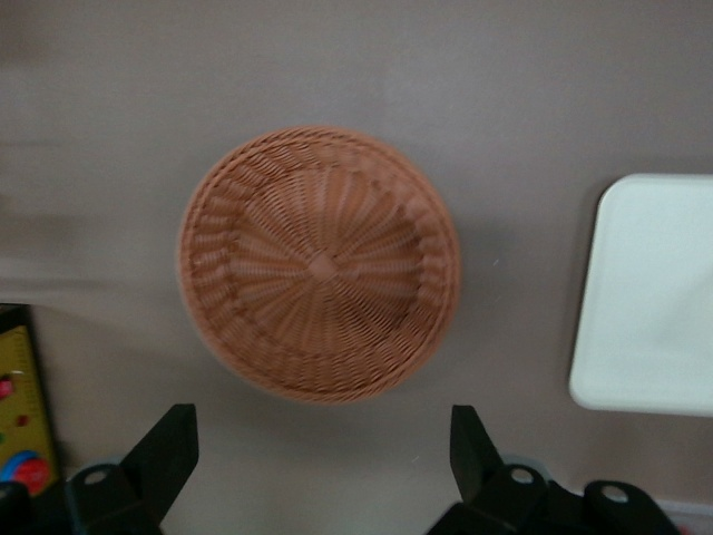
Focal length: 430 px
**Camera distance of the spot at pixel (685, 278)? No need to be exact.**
46 cm

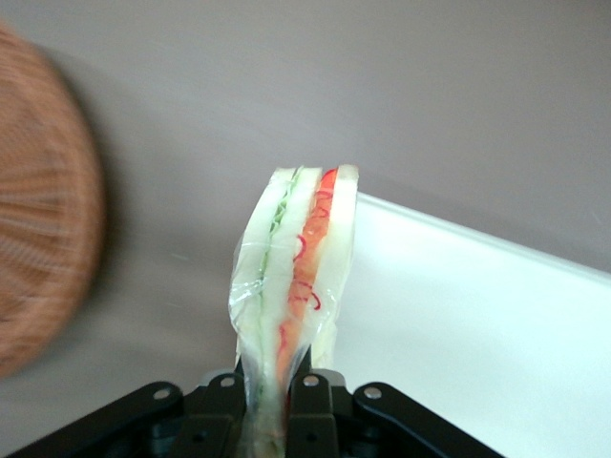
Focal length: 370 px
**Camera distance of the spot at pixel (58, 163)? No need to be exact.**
28 cm

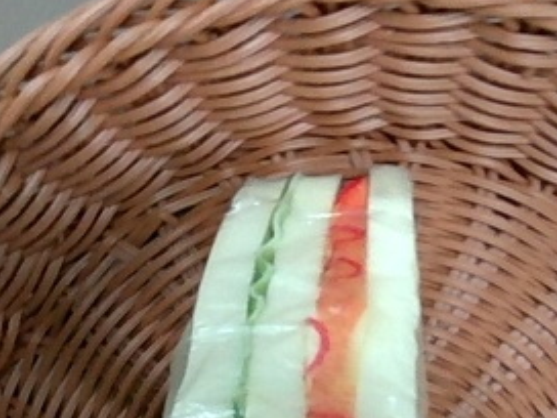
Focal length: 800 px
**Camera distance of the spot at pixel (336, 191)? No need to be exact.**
21 cm

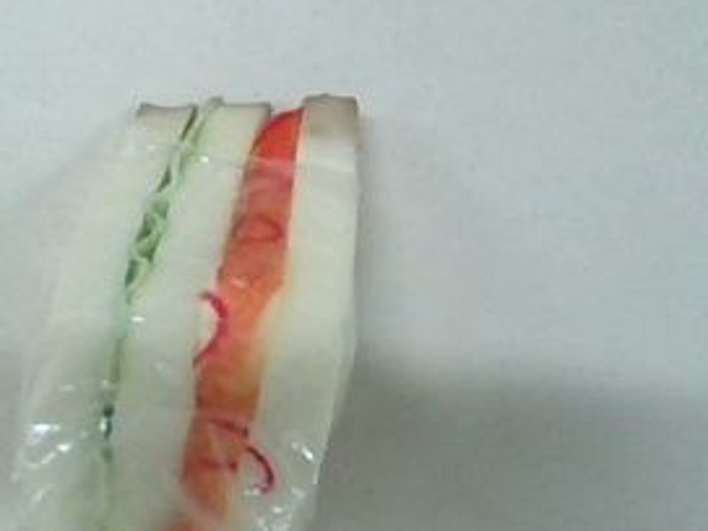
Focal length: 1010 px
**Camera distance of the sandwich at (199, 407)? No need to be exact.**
14 cm

